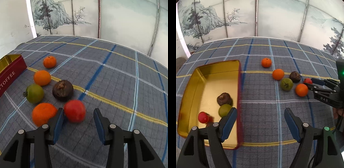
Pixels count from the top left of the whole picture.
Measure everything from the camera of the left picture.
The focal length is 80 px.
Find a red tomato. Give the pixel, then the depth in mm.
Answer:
(74, 111), 106 mm

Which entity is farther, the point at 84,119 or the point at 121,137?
the point at 84,119

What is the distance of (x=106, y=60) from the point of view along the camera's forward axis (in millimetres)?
242

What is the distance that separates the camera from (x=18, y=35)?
3.542ft

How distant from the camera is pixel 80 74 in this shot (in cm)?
19.7

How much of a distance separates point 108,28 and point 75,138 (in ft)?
2.589

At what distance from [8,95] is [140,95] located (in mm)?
320

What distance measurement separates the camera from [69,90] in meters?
0.139

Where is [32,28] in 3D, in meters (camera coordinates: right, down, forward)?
(-1.066, -1.224, 1.233)

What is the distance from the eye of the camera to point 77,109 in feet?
0.349

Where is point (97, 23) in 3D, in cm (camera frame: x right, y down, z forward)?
(13.3, -56.7, 63.7)

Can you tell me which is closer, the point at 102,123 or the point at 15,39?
the point at 102,123

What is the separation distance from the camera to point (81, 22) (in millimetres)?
785

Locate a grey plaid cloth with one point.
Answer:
(120,72)

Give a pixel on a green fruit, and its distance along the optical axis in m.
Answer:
(35, 93), 0.123 m

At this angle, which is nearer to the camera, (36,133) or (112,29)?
(36,133)

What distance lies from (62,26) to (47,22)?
34.8 cm

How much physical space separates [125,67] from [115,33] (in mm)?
560

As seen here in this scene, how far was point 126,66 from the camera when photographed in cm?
22.8

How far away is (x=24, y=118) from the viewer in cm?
11.5
